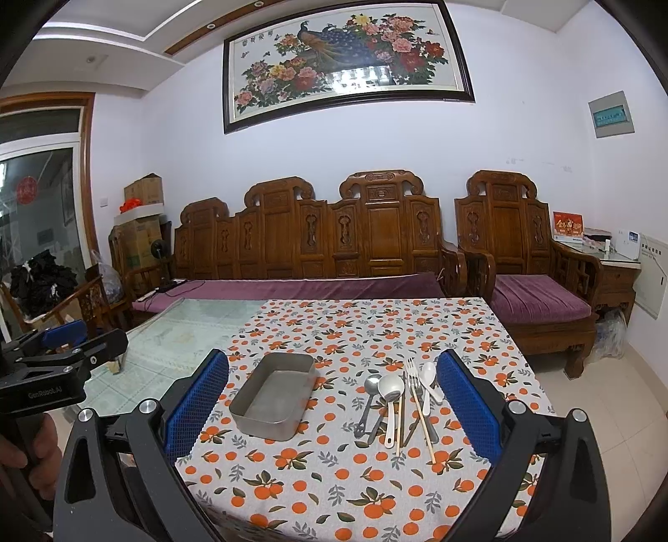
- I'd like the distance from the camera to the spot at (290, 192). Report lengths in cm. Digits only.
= 163
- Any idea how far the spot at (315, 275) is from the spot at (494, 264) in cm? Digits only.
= 107
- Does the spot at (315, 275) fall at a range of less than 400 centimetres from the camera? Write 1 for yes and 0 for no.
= 1
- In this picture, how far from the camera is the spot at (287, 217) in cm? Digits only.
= 166
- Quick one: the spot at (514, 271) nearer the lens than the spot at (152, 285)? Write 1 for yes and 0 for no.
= 1
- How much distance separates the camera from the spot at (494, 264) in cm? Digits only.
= 87
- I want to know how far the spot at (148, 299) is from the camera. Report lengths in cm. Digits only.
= 147
